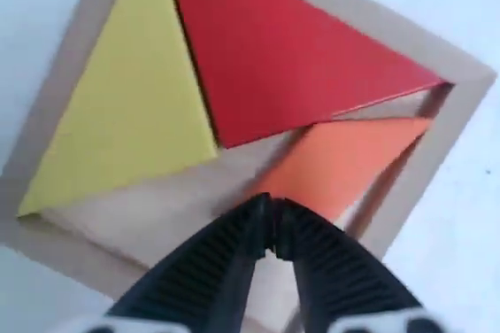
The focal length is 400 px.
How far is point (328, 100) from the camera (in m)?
0.132
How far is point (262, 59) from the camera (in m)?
0.130
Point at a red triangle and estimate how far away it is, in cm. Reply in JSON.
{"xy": [281, 65], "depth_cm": 13.0}
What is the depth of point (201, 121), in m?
0.131
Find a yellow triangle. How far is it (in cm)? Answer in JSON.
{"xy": [134, 125], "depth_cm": 13.2}
